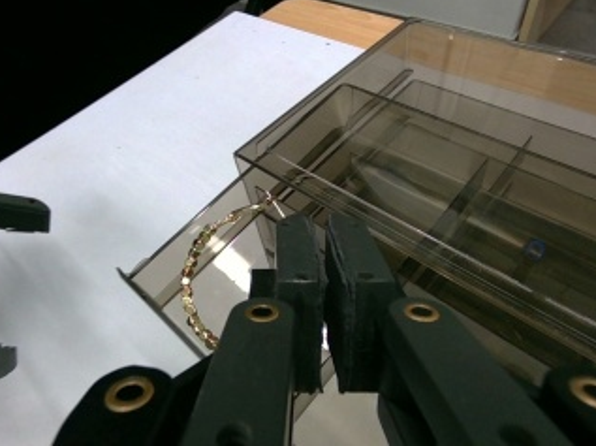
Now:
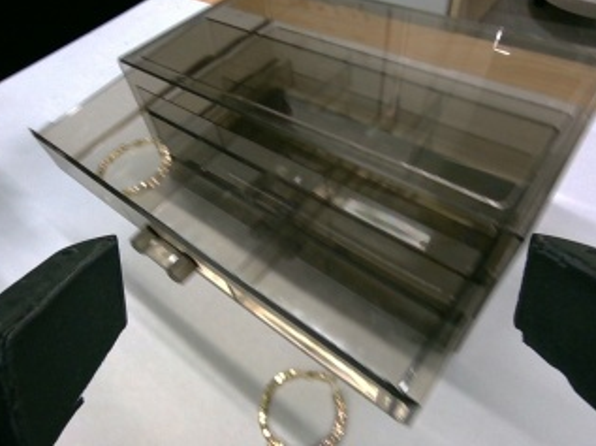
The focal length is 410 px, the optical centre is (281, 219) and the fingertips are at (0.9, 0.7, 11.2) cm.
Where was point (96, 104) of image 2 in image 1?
[204, 217]
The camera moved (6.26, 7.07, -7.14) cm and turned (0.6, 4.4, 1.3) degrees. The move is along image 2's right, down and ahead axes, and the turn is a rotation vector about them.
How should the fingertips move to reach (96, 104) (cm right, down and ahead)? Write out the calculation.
Match in image 1: (204, 217)
Lens distortion: small
With the camera's turn undone = (204, 217) rotated by (-0.6, -4.4, -1.3) degrees = (171, 223)
Disparity in y = 223 - 104 = 119 px
Pixels from centre = 223 - 219 = 4 px
Depth = (focal length * move down - pixels from centre * move ahead) / disparity = (410 * 7.07 - 4 * (-7.14)) / 119 = (2898.7 - (-28.56)) / 119 = 2927.26 / 119 = 24.6 cm
Right of the camera = (x - centre x) * depth / focal length = (96 - 281) * 24.6 / 410 = -11.1 cm
Down from the camera = (y - centre y) * depth / focal length = (104 - 219) * 24.6 / 410 = -6.9 cm
Offset = (right, down, depth) - fingertips = (-11.1, -6.9, 24.6) - (0.9, 0.7, 11.2) = (-12.0, -7.6, 13.4) cm
Between the fingers? no
